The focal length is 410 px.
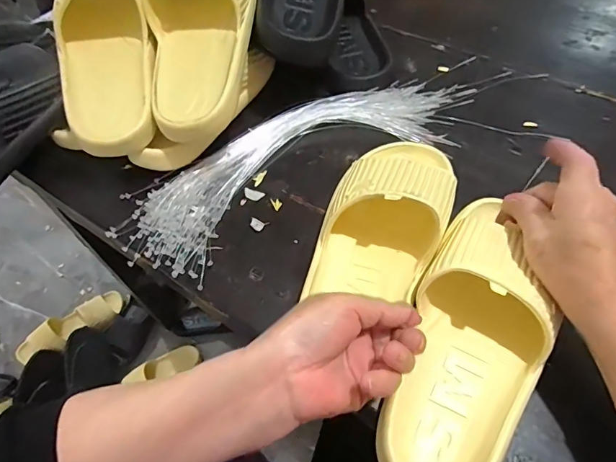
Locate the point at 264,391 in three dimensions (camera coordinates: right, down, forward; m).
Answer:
(-0.025, 0.091, 0.235)

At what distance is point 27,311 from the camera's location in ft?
4.512

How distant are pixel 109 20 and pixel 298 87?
0.214 m

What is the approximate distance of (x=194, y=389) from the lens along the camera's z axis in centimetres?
23.6

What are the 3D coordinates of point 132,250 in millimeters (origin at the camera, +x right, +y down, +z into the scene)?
(-164, 18, 383)

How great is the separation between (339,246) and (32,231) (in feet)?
5.164

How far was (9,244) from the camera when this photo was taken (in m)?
1.514

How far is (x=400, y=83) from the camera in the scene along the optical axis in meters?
0.506

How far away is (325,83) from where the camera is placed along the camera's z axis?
19.23 inches

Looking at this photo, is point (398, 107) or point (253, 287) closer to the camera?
point (253, 287)

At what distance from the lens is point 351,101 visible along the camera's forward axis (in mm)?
469

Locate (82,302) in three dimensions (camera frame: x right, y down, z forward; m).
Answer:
(-0.749, 0.236, 1.354)

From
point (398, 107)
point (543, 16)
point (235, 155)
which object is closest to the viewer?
point (235, 155)

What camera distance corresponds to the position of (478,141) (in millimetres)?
452

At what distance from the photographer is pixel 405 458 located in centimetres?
26.9

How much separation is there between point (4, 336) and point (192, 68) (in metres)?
1.350

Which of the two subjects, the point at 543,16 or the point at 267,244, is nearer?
the point at 267,244

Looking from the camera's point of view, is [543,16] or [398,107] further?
[543,16]

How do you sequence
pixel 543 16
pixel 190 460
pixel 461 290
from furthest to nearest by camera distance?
pixel 543 16 → pixel 461 290 → pixel 190 460

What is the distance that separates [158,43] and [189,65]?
0.053 metres

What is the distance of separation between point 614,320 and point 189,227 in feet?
1.082

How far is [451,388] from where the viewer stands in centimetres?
29.7

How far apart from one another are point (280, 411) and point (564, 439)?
21.1 cm
